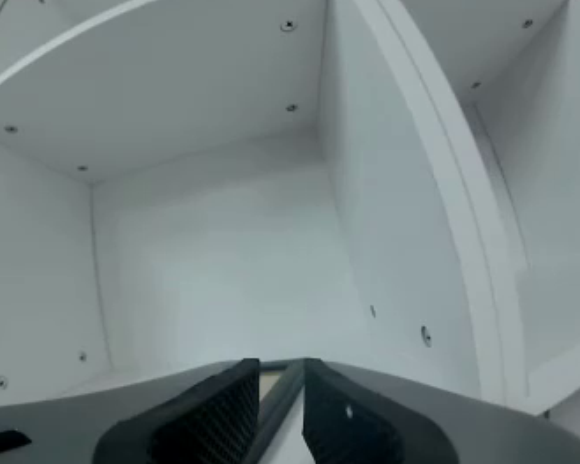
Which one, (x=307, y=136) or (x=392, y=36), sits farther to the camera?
(x=307, y=136)

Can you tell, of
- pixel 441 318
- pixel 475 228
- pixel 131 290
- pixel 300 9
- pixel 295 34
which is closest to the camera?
pixel 475 228

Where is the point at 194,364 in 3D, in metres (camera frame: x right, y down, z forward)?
(-0.132, 0.187, 0.337)

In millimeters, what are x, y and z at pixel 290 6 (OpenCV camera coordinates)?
(2, -184, 179)

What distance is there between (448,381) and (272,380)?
0.201 m

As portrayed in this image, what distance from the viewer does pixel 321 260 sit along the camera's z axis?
1.159 feet

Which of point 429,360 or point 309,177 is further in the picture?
point 309,177

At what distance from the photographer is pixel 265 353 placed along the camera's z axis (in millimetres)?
337

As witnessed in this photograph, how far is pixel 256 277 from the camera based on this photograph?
35.3cm

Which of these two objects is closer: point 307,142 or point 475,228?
point 475,228

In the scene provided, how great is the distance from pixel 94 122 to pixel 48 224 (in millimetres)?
156

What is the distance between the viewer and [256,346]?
1.113ft

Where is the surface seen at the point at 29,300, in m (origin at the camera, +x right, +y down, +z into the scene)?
(-0.300, 0.080, 0.223)

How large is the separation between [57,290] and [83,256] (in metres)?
0.077

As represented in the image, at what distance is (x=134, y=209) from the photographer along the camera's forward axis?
371mm

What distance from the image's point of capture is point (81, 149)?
28.0cm

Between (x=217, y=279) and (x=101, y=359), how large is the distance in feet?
0.720

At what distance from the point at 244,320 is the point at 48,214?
30.6 centimetres

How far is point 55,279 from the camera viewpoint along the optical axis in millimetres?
273

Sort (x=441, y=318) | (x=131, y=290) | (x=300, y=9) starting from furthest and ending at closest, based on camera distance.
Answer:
(x=131, y=290) → (x=300, y=9) → (x=441, y=318)

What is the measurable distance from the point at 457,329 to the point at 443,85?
130 millimetres

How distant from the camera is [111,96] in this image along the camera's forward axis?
0.721ft

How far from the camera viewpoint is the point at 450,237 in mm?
117
